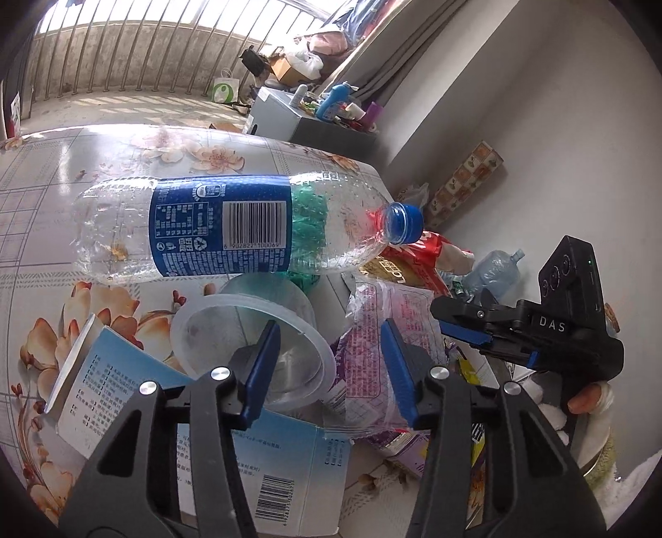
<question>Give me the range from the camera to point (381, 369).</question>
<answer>About 0.15 m.</answer>
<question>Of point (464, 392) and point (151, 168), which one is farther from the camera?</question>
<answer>The more distant is point (151, 168).</answer>
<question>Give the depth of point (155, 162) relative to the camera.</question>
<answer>0.22 m or so.</answer>
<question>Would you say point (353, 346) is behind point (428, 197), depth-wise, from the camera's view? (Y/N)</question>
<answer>N.</answer>
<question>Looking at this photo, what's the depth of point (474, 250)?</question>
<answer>Estimated at 1.59 m.</answer>
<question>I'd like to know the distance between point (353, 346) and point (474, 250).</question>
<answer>Somewhere around 1.74 m.</answer>
